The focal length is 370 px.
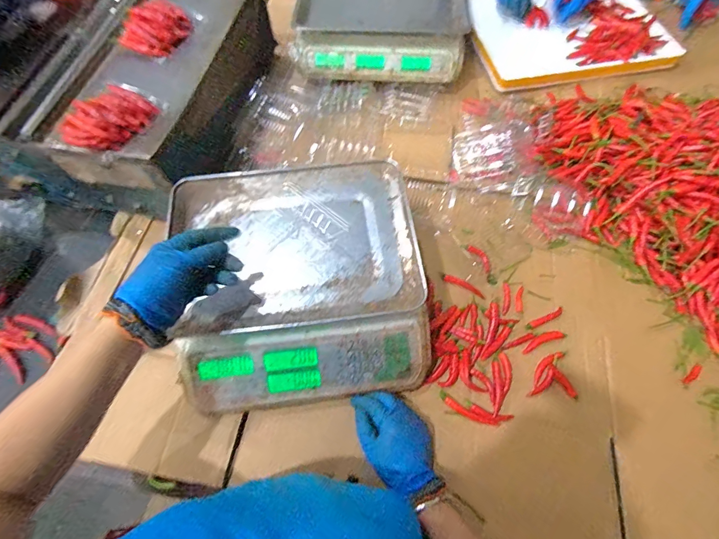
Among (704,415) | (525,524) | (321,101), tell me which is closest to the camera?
(525,524)

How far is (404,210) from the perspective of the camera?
52.2cm

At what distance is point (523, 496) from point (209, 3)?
99.0 centimetres

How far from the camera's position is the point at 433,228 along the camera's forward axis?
0.62 m

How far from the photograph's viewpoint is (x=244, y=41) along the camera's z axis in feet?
2.19

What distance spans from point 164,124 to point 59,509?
19.79 inches

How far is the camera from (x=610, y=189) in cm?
61.5

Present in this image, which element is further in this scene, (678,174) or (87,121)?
(678,174)

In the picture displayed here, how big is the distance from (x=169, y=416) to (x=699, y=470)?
2.246 ft

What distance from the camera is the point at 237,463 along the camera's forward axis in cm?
49.7

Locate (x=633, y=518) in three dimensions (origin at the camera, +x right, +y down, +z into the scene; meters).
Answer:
(0.329, 0.300, 0.448)

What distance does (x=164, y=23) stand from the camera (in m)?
0.58

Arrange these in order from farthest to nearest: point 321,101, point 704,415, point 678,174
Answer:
point 321,101
point 678,174
point 704,415

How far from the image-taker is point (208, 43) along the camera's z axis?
61.5 cm

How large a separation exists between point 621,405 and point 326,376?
1.335 ft

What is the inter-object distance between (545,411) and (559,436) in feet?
0.11

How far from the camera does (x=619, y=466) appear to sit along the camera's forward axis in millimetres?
477

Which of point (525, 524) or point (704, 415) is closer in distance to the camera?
point (525, 524)

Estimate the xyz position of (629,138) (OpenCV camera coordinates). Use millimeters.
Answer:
(450, -219, 622)

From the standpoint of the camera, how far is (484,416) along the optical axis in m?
0.51

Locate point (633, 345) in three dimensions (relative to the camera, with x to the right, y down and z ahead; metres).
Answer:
(0.408, 0.114, 0.555)

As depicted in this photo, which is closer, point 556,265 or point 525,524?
point 525,524

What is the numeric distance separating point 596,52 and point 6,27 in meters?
1.19
